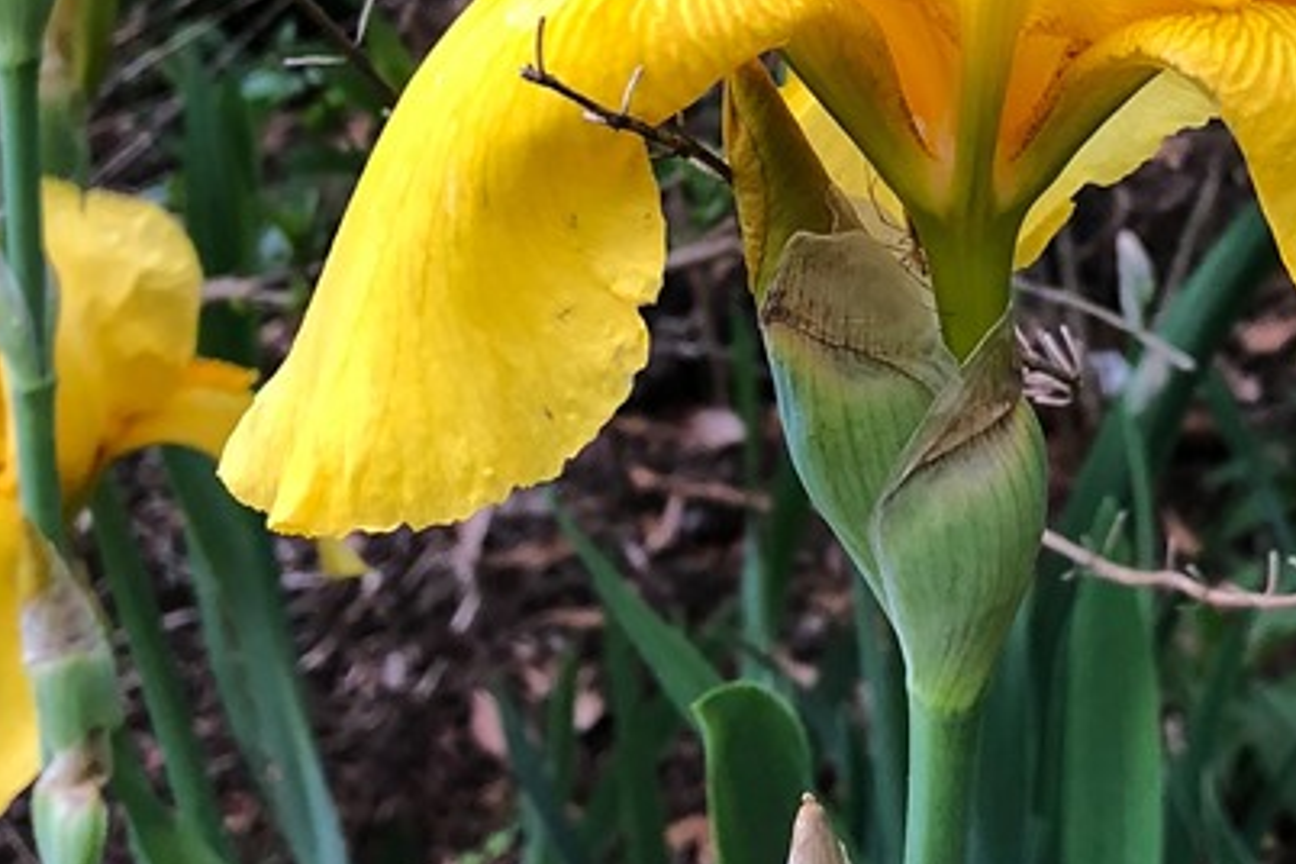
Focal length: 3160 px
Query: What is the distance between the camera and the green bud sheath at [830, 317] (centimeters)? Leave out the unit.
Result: 25.8
